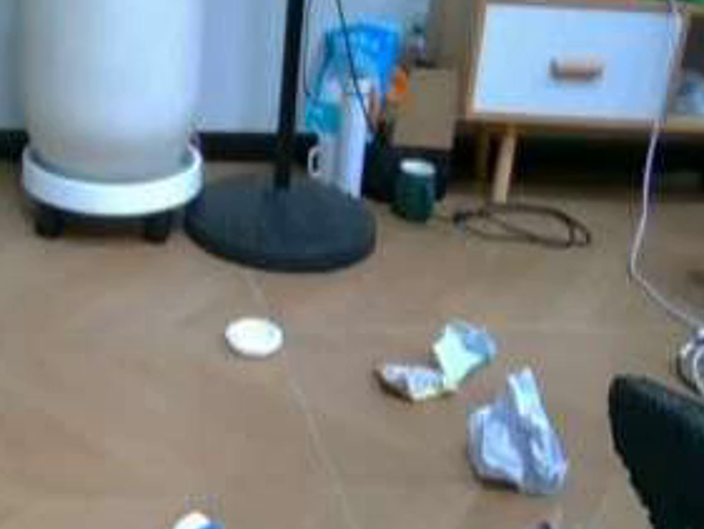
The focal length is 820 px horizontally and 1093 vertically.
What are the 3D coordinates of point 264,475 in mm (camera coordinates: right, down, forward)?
(-119, 213, 1081)

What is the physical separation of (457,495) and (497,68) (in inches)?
42.60

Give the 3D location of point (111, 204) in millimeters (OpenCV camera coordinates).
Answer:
(-480, -93, 1572)

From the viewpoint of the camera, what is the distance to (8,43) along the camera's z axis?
1936mm

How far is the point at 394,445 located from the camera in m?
1.196

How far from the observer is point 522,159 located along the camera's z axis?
245.5 centimetres

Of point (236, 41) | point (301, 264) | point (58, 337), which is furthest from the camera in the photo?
point (236, 41)

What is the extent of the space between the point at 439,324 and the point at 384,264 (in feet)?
0.744

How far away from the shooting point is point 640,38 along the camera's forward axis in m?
2.092

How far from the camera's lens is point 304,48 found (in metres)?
2.176

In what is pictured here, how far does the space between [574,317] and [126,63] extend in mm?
930

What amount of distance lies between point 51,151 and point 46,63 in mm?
134

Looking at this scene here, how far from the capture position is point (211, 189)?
181.8 cm

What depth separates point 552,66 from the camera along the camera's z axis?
6.749 feet

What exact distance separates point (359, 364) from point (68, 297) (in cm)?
53.5

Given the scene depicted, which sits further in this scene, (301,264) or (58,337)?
(301,264)

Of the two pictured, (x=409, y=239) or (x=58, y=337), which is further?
(x=409, y=239)

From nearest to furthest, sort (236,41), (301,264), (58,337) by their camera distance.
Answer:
(58,337) < (301,264) < (236,41)

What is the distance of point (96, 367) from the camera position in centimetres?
123.7

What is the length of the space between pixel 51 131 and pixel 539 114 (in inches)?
45.33

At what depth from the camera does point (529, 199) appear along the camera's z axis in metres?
2.195

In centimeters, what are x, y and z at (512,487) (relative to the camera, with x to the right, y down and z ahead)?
(21.3, 23.0, 115.1)
